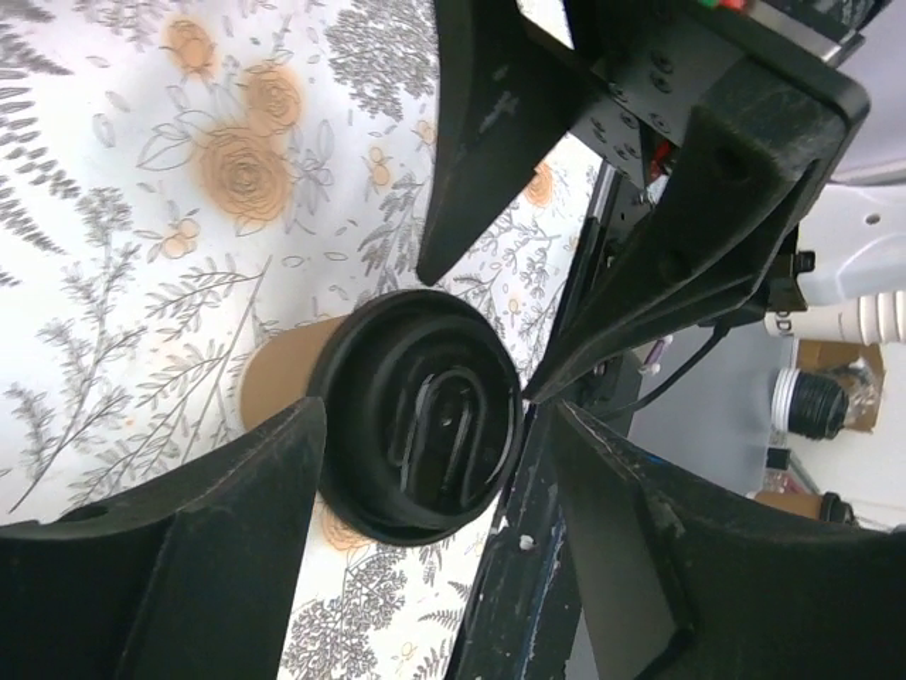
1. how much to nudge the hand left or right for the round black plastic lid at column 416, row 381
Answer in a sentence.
Seen from the wrist camera, the round black plastic lid at column 416, row 381 is offset from the fingertips by 0.7 cm left.
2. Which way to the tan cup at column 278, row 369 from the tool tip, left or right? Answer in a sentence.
The tan cup at column 278, row 369 lies to the gripper's left.
